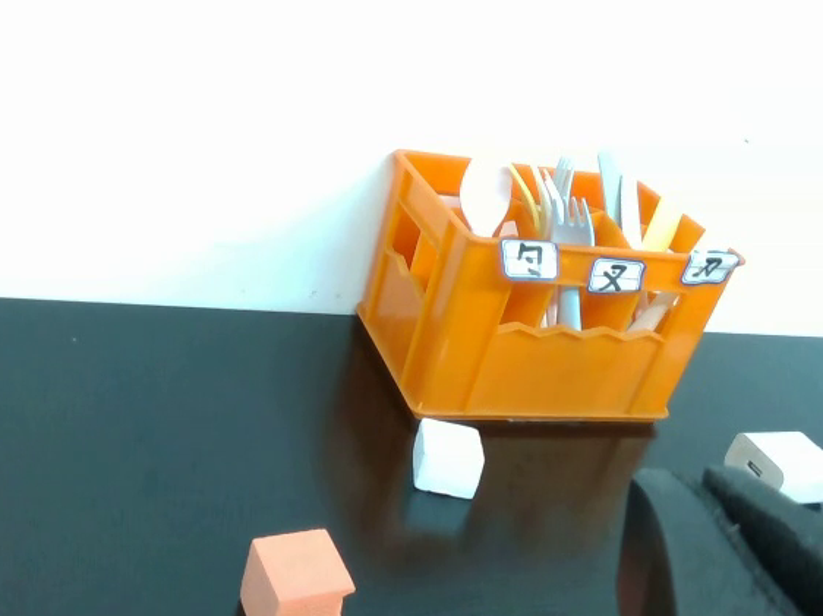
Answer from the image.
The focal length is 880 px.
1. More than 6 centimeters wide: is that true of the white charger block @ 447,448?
no
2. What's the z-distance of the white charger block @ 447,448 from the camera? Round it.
51 centimeters
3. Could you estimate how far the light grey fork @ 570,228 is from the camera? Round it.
56 centimeters
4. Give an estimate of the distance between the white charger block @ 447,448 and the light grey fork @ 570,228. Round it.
16 centimeters
